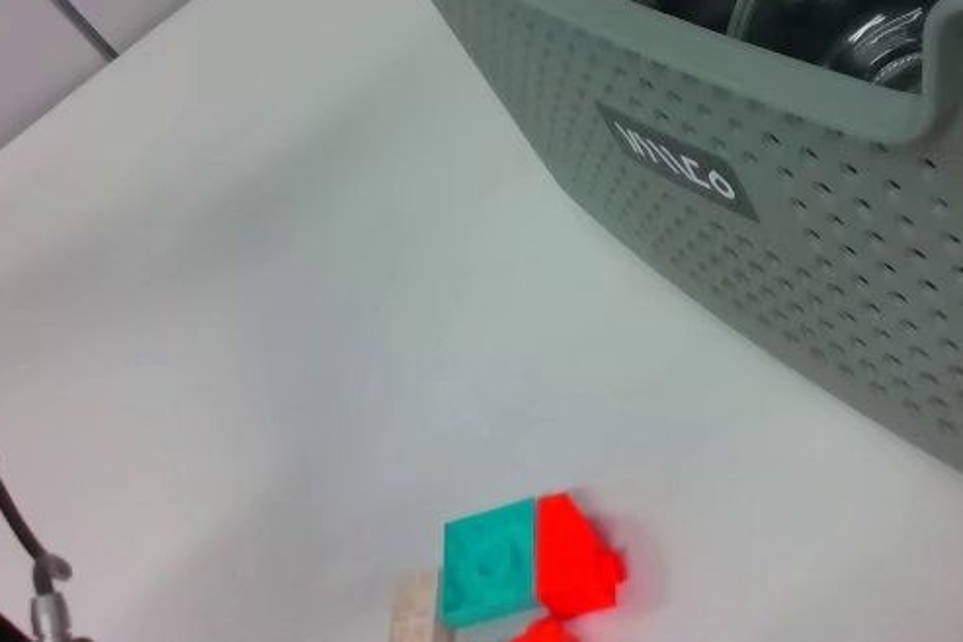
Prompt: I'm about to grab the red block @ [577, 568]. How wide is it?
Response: 2.4 centimetres

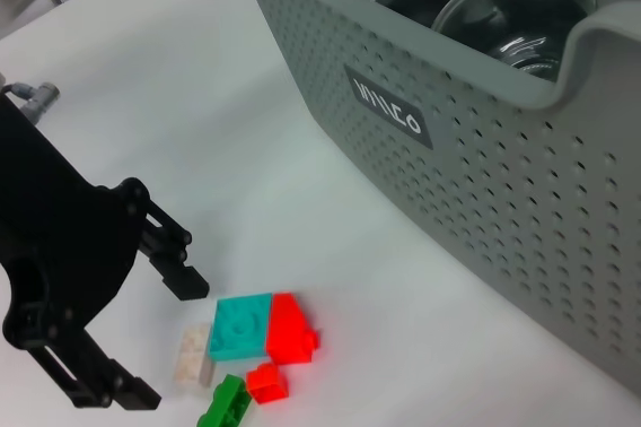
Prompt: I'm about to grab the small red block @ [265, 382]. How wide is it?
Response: 1.8 centimetres

